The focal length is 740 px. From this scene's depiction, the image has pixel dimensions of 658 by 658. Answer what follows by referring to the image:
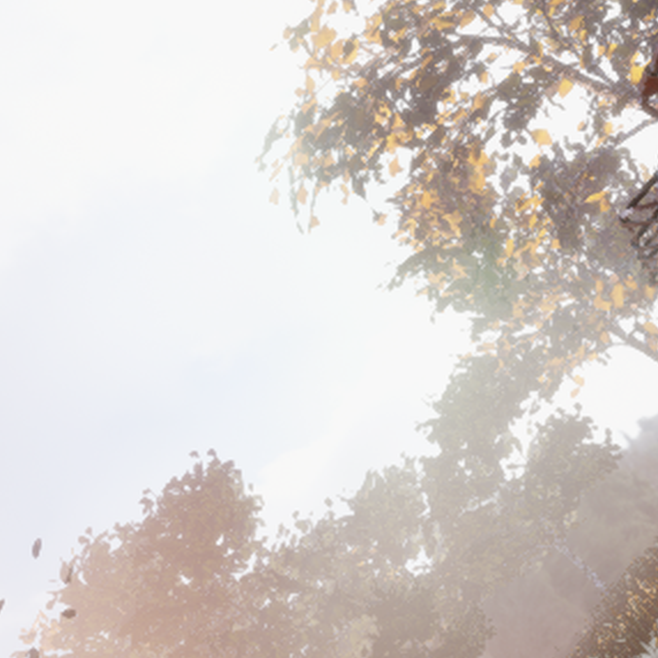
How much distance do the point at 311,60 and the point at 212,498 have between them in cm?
3540

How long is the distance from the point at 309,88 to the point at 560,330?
30314 millimetres

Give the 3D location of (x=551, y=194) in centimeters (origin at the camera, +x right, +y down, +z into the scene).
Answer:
(966, -612, 3203)

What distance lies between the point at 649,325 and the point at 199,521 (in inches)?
1346

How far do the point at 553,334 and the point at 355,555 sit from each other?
2628 centimetres

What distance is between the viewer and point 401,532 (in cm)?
6704

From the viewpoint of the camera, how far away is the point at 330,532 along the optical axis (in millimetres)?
60051

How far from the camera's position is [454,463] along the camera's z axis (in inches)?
2321

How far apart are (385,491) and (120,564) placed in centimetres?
2715

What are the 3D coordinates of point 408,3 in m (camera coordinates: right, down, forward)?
(3.33, -13.76, 29.28)

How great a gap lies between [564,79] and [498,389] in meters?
33.6

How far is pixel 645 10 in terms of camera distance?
93.8ft

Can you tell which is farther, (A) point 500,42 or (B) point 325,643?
(B) point 325,643

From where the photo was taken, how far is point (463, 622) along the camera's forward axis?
139ft

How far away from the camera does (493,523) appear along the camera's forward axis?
54.9 m

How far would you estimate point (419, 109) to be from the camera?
97.9 feet

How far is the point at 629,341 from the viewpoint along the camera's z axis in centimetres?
5840

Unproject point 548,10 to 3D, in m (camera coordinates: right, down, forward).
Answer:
(10.05, -14.74, 32.31)

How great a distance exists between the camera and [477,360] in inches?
2238
